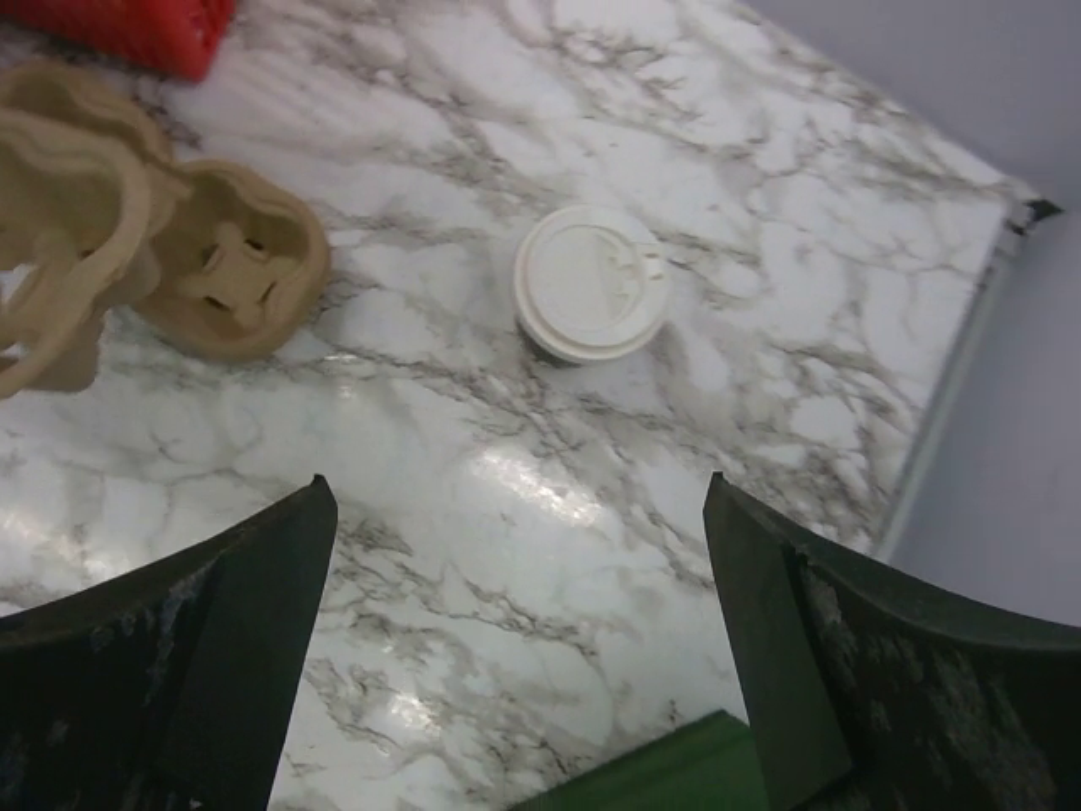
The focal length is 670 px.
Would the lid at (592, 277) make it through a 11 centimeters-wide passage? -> Yes.
